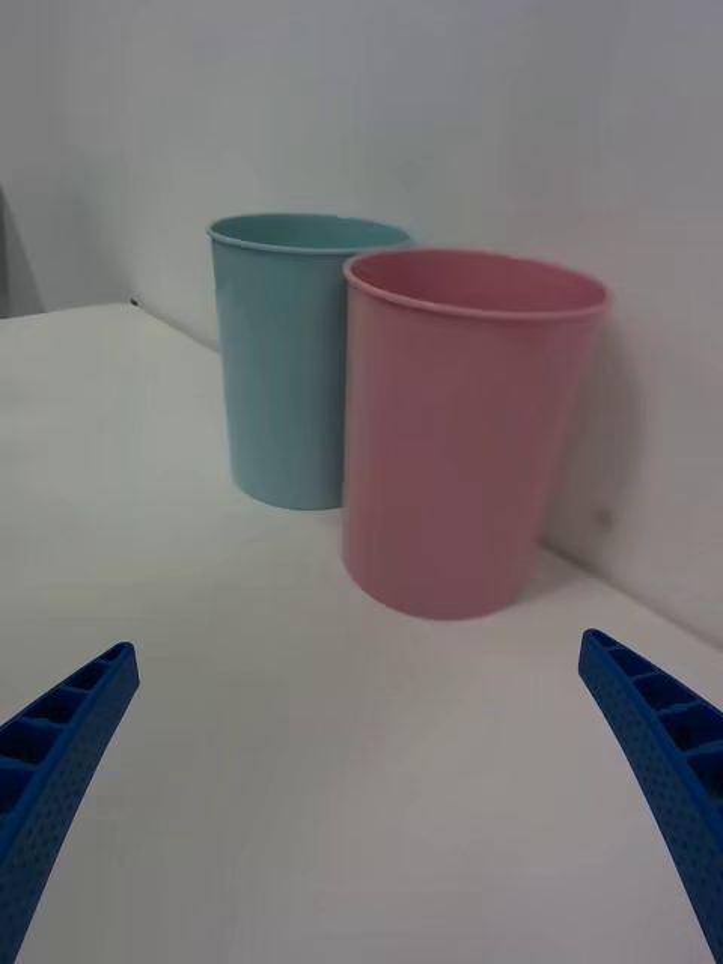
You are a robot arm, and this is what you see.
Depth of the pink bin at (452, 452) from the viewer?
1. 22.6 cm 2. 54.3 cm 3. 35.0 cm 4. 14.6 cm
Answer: 3
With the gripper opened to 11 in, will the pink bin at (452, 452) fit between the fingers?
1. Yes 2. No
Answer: 1
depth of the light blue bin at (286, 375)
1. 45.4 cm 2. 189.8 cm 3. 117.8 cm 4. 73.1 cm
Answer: 1
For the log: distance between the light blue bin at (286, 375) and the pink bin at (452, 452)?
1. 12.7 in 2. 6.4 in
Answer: 2
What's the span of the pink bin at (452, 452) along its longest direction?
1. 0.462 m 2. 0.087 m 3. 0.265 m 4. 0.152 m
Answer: 3
